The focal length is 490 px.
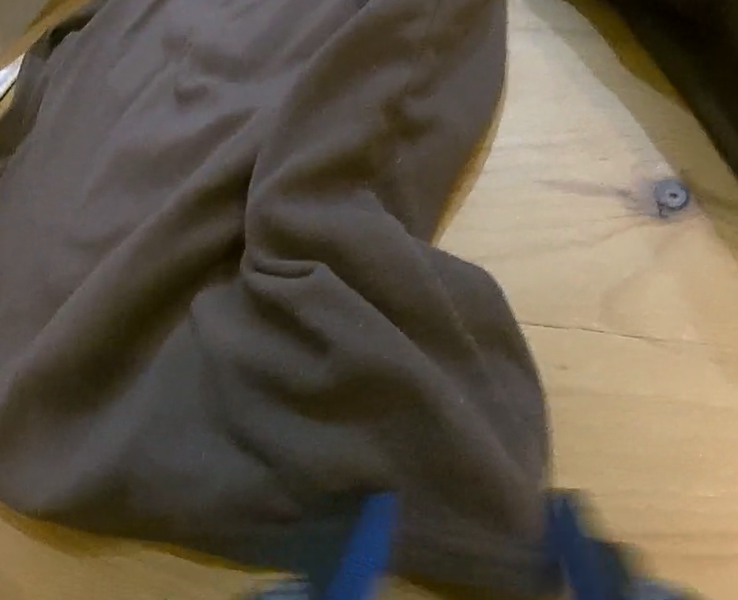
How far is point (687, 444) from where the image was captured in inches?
5.12

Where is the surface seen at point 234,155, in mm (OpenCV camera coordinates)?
(-53, -56, 181)

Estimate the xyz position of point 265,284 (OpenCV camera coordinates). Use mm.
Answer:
(-31, -5, 146)

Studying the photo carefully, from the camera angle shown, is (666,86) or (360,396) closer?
(360,396)

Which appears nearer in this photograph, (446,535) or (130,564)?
(446,535)

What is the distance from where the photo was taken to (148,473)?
5.97 inches

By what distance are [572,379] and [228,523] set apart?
12.3 cm

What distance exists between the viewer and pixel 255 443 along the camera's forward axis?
13.9cm

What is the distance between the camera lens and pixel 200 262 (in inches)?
6.95

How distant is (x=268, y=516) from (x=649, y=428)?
0.411ft

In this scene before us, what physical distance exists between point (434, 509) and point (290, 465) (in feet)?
0.138

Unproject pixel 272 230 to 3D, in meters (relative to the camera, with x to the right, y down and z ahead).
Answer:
(-0.030, -0.022, 0.149)

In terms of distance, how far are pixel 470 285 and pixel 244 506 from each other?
95mm

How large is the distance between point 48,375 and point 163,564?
8.8 cm

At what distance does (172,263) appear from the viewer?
0.175 m

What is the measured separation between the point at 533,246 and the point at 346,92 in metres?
0.088

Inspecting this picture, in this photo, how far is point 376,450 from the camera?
12.5cm

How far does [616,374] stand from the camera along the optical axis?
0.147m

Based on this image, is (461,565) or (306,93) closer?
(461,565)

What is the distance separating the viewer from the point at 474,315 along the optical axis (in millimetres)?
134

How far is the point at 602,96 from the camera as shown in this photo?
18.5 cm
